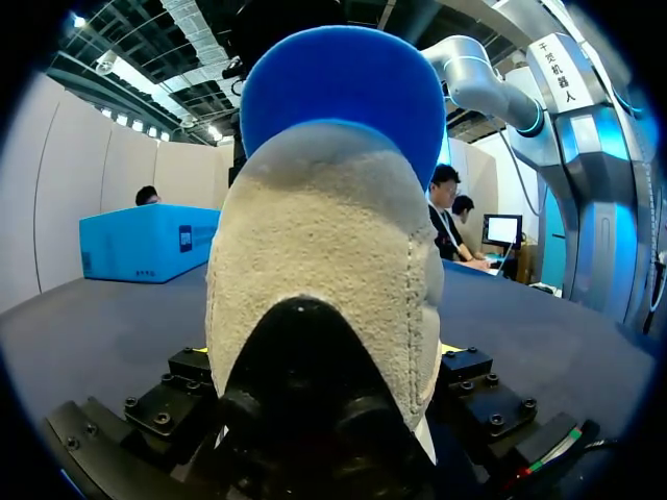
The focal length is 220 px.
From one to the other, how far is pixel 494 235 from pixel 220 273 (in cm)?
272.2

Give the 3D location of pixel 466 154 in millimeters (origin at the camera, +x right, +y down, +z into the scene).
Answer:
(1603, -1193, 2075)

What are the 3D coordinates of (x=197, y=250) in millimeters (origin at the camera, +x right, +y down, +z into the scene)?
(-319, -10, 455)

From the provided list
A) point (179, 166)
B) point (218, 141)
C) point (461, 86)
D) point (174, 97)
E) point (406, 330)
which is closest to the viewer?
point (406, 330)

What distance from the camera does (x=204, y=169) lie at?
2307 millimetres

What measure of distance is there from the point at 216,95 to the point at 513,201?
545.0 cm

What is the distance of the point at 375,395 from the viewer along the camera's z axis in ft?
0.14

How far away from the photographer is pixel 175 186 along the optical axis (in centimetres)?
203.9

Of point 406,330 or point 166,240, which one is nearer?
point 406,330

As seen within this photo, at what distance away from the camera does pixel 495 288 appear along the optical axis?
0.29m

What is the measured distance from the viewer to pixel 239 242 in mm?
53

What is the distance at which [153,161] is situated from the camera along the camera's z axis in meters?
1.70

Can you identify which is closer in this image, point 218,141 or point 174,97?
point 174,97

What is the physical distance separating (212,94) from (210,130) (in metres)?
1.06

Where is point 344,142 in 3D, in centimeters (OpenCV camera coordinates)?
(0.4, -3.2, 5.6)

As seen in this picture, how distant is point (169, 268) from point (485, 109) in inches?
28.90

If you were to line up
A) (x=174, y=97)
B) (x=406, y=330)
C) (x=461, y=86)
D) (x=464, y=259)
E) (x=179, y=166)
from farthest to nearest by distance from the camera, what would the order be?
(x=174, y=97) → (x=179, y=166) → (x=464, y=259) → (x=461, y=86) → (x=406, y=330)

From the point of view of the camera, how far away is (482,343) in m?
0.15

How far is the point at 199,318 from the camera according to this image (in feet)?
0.66

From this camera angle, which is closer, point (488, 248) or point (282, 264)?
point (282, 264)

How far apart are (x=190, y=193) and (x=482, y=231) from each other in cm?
360.7

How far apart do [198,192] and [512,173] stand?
4.11 m

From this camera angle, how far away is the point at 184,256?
0.39 m
